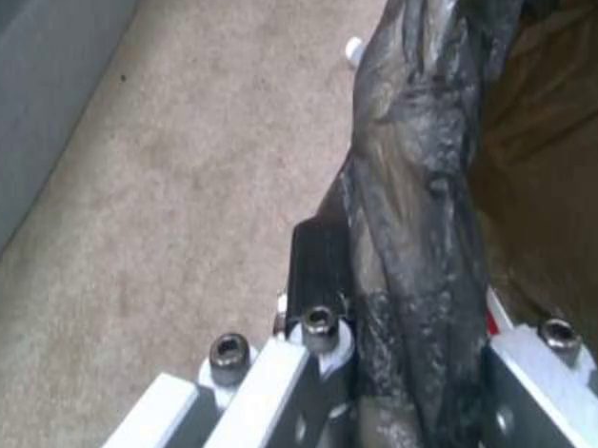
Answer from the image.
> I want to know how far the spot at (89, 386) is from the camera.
Maybe 556mm.
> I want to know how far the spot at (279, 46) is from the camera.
Maybe 855mm.
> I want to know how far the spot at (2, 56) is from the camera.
Maybe 599mm.
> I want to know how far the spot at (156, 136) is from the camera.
Maybe 749mm.
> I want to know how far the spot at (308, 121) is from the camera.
Maybe 752mm.
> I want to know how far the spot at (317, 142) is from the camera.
Maybe 729mm.
